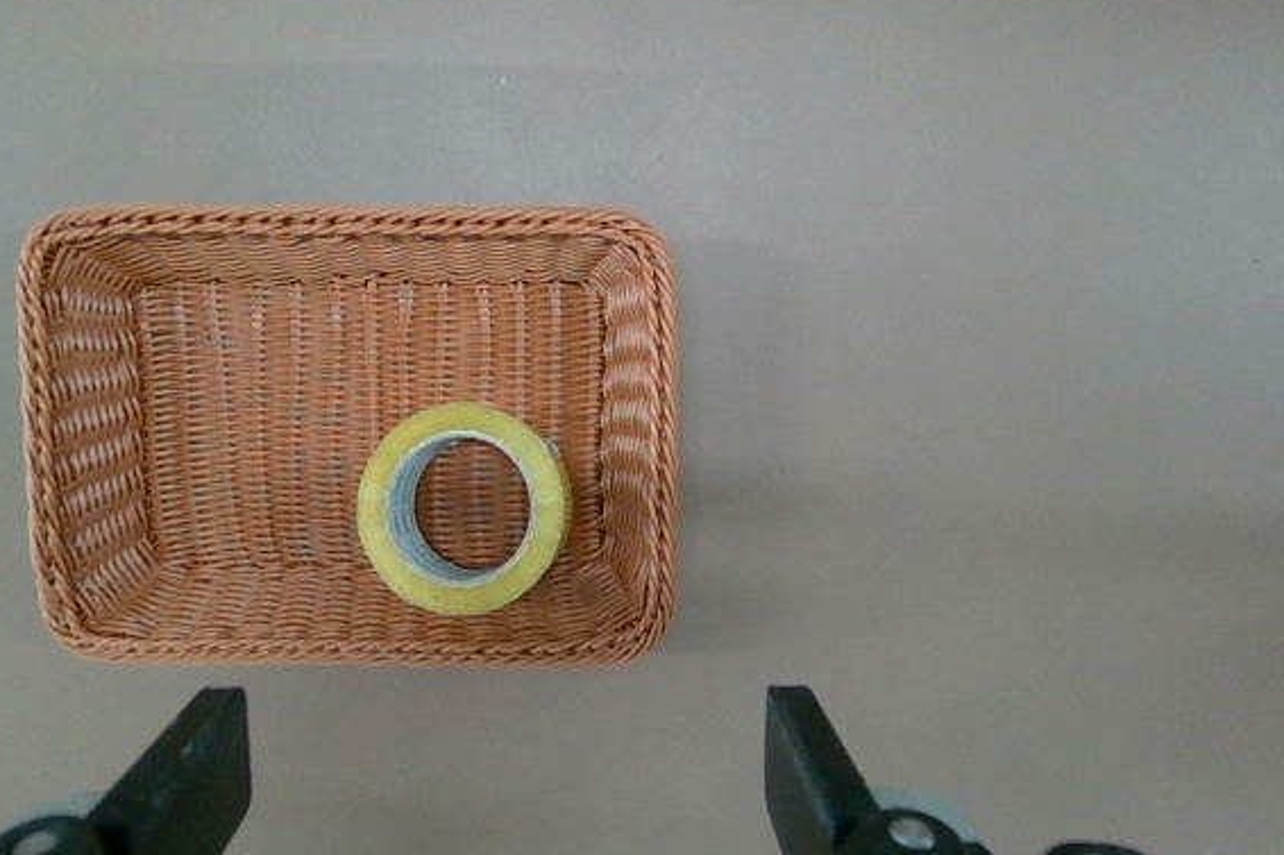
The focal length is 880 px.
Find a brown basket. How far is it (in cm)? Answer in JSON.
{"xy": [223, 354], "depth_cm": 51.2}
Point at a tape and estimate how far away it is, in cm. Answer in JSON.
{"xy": [414, 570], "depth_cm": 45.8}
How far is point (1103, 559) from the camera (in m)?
0.533
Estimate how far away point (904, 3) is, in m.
0.500
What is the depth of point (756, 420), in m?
0.523
